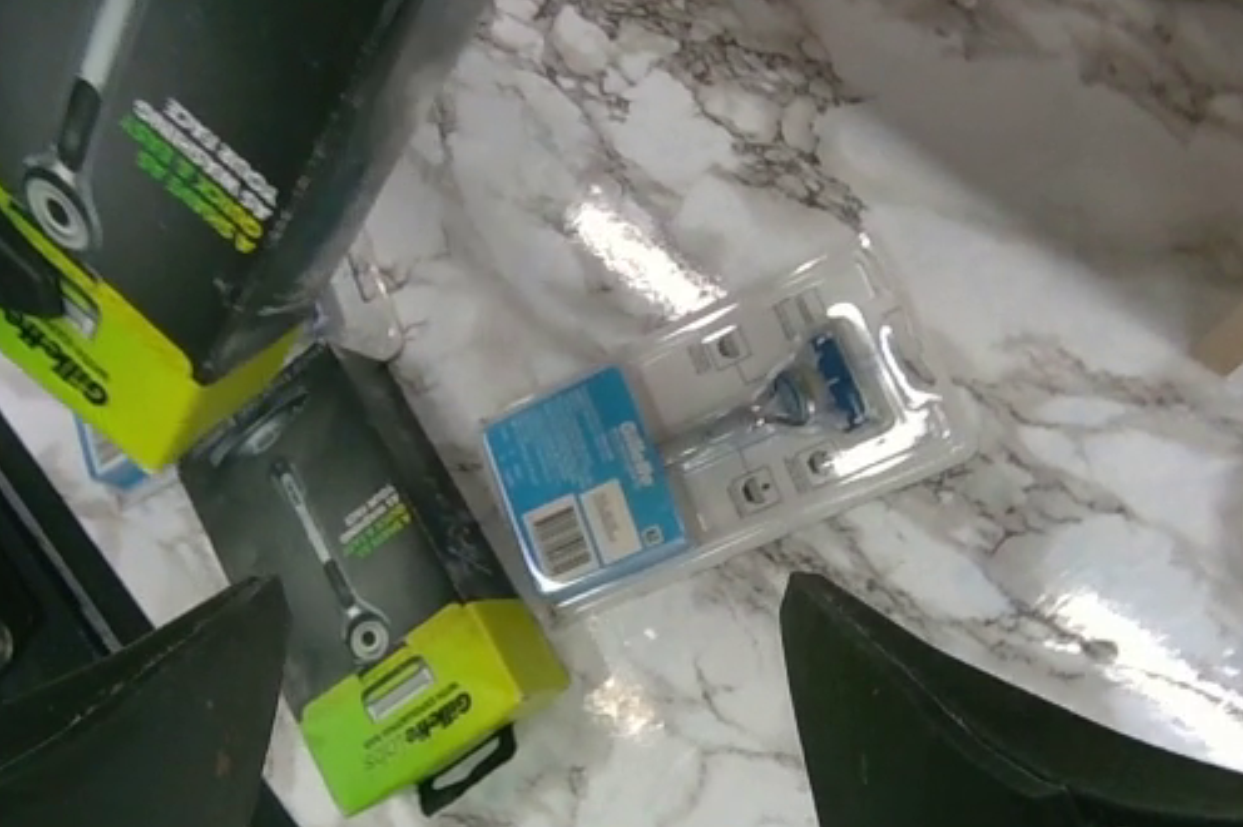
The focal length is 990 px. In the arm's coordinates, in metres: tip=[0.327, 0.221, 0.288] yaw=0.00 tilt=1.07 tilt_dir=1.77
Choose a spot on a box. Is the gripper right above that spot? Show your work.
Box: at (181, 63)
Going straight down, the gripper lands at: (783, 618)
Error right in the image ~ -0.072 m
Error up in the image ~ 0.105 m
Image right, in the arm's axes = (cos(yaw), sin(yaw)) = (cos(0.00), sin(0.00)) = (1.000, 0.000)
Image up, in the arm's axes = (-sin(yaw), cos(yaw)) = (0.000, 1.000)
Move = error right * image right + error up * image up = -0.072 * (1.000, 0.000) + 0.105 * (0.000, 1.000) = (-0.072, 0.105) m
Target = tip + move = (0.327, 0.221) + (-0.072, 0.105) = (0.255, 0.326) m
Length of the move = sqrt((-0.072)**2 + 0.105**2) = 0.127 m
Lined up (within 0.02 m)? 0.127 >= 0.02, so no
